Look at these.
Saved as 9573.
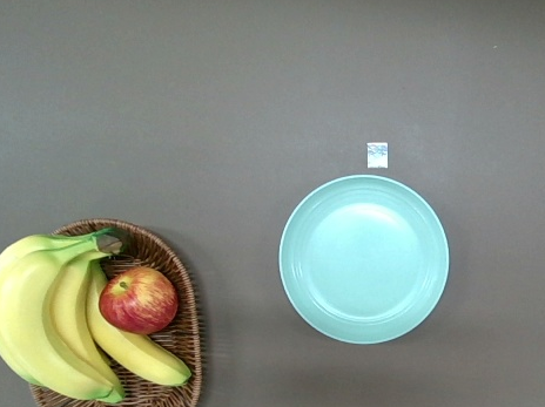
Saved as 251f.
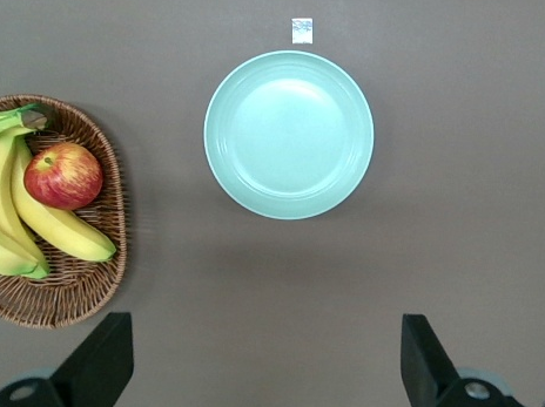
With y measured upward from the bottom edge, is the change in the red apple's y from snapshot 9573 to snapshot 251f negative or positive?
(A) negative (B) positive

(B)

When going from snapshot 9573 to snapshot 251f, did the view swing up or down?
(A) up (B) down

(B)

